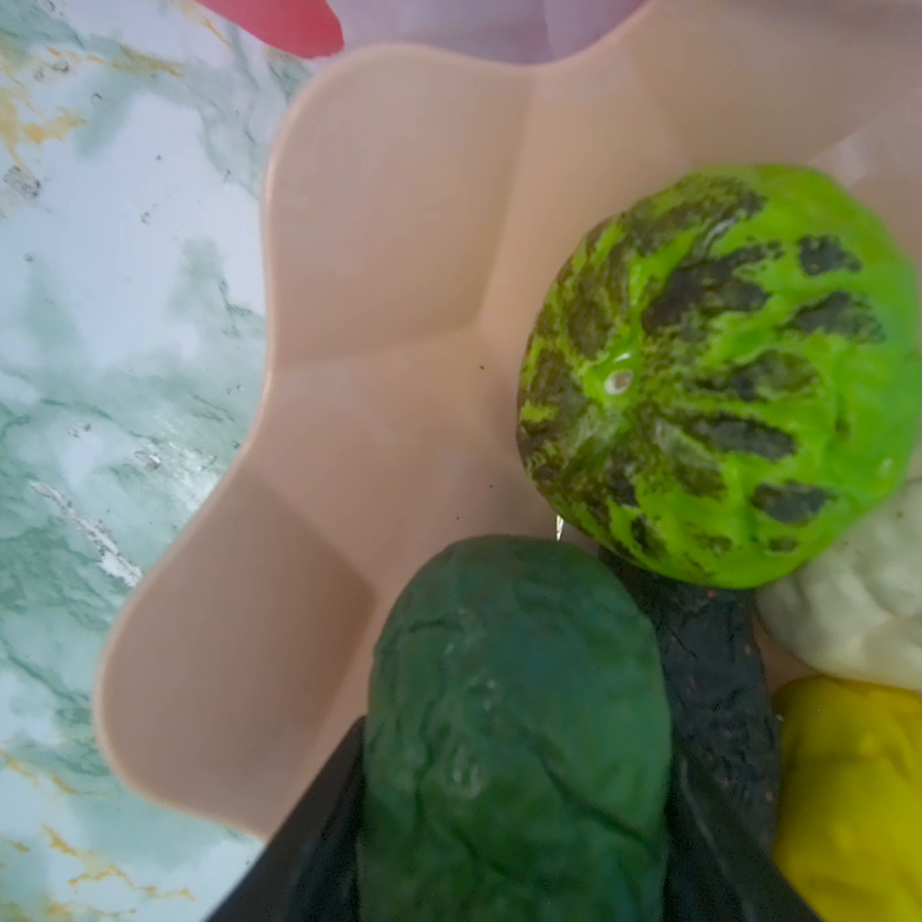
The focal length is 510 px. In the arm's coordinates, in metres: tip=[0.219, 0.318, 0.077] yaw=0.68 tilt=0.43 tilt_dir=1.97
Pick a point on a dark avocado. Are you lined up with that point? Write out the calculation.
Dark avocado: at (515, 734)
Spot straight below the gripper: (495, 745)
Error right in the picture: about -0.002 m
Error up in the picture: about 0.018 m
Picture right, in the arm's axes = (cos(yaw), sin(yaw)) = (cos(0.68), sin(0.68)) = (0.778, 0.629)
Picture up, in the arm's axes = (-sin(yaw), cos(yaw)) = (-0.629, 0.778)
Move = error right * picture right + error up * picture up = -0.002 * (0.778, 0.629) + 0.018 * (-0.629, 0.778) = (-0.013, 0.013) m
Goal = tip + move = (0.219, 0.318) + (-0.013, 0.013) = (0.206, 0.331) m
Distance to move = sqrt((-0.013)^2 + 0.013^2) = 0.018 m
Lined up (within 0.02 m)? 0.018 < 0.02, so yes
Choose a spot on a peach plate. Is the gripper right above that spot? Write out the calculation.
Peach plate: at (405, 239)
Spot straight below the gripper: (495, 745)
Error right in the picture: about -0.017 m
Error up in the picture: about 0.088 m
Picture right, in the arm's axes = (cos(yaw), sin(yaw)) = (cos(0.68), sin(0.68)) = (0.778, 0.629)
Picture up, in the arm's axes = (-sin(yaw), cos(yaw)) = (-0.629, 0.778)
Move = error right * picture right + error up * picture up = -0.017 * (0.778, 0.629) + 0.088 * (-0.629, 0.778) = (-0.069, 0.058) m
Goal = tip + move = (0.219, 0.318) + (-0.069, 0.058) = (0.150, 0.376) m
Distance to move = sqrt((-0.069)^2 + 0.058^2) = 0.090 m
Lined up (within 0.02 m)? 0.090 >= 0.02, so no
